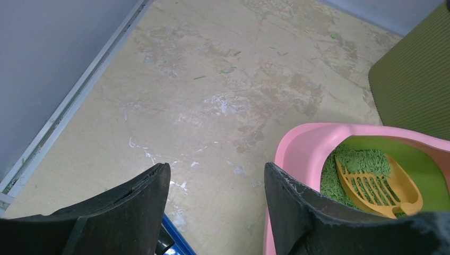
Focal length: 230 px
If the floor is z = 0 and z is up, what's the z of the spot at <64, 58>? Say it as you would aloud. Two centimetres
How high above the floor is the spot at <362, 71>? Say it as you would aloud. Zero centimetres
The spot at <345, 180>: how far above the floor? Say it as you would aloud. Five centimetres
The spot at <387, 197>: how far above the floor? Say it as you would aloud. Four centimetres
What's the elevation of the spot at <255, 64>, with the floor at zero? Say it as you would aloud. Zero centimetres
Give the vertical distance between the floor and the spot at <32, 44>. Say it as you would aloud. Eight centimetres
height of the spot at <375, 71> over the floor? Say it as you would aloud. Two centimetres
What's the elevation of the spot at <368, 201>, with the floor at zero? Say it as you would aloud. Five centimetres
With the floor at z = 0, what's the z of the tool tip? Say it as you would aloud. Twenty-three centimetres
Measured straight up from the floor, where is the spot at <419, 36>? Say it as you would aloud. Twelve centimetres
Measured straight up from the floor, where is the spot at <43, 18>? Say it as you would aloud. Nine centimetres
